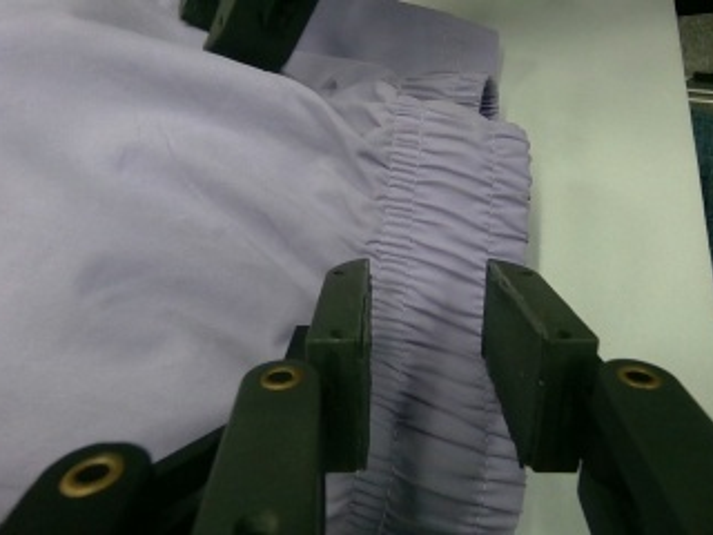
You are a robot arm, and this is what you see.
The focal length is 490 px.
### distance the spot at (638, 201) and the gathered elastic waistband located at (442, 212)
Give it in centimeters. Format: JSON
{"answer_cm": 7.4}

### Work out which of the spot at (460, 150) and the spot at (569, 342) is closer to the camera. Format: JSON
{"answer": "spot at (569, 342)"}

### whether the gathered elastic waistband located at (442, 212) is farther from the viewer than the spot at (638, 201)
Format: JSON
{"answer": false}

